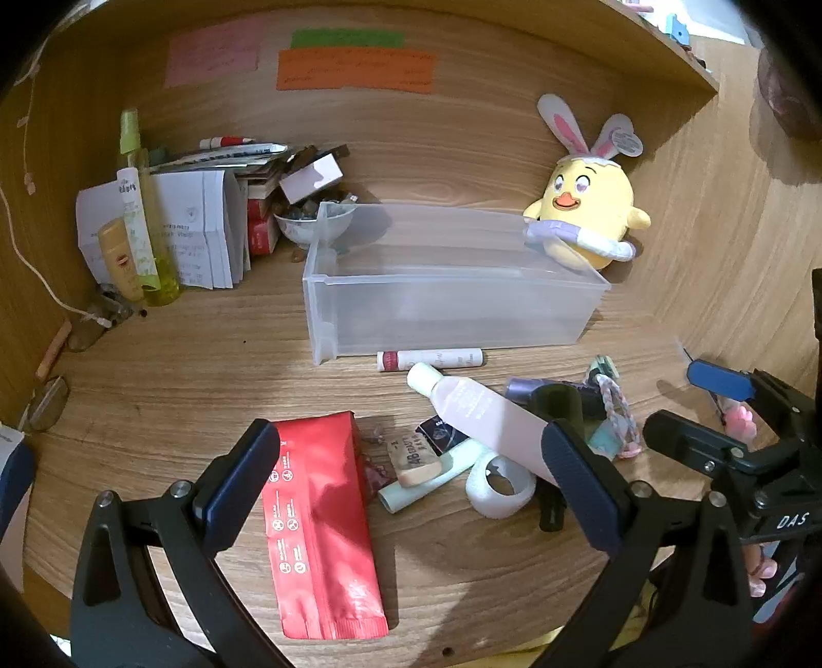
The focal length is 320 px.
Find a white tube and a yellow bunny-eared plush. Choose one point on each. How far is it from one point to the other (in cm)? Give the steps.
White tube: at (449, 358), depth ≈ 24.4 cm
Yellow bunny-eared plush: at (589, 193), depth ≈ 34.5 cm
Offset across the image ≈ 29.3 cm
Depth offset = 34.5 − 24.4 = 10.1 cm
Distance = √(offset across the image² + depth offset²) = √(29.3² + 10.1²) = 31.0 cm
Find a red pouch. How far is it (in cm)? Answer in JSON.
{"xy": [321, 557], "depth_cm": 12.0}
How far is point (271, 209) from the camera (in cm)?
33.6
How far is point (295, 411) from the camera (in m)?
0.205
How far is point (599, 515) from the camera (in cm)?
6.1
